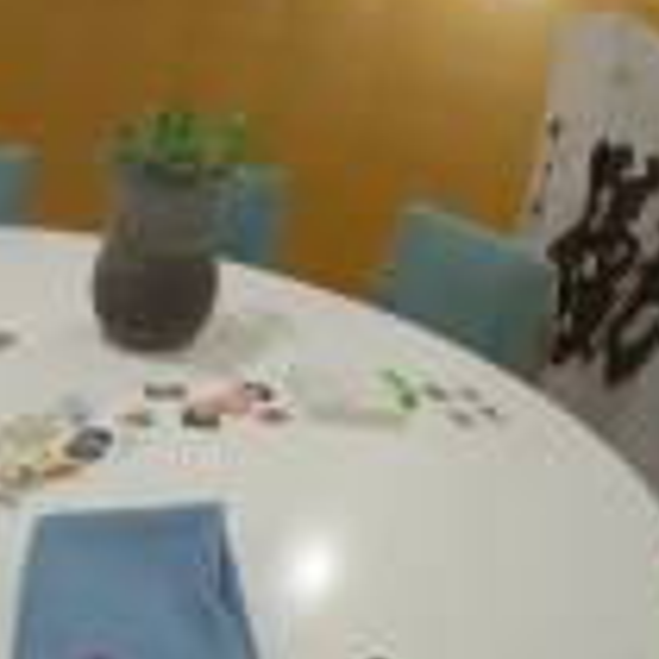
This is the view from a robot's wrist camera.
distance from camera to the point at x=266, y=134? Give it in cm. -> 273.4 centimetres
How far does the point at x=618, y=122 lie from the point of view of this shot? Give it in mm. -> 1377 millimetres
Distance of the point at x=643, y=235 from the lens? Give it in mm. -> 1509 millimetres
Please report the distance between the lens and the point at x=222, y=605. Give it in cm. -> 41.2 centimetres
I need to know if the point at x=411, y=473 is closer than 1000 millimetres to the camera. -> yes
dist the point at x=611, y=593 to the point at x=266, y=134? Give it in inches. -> 103.4 inches
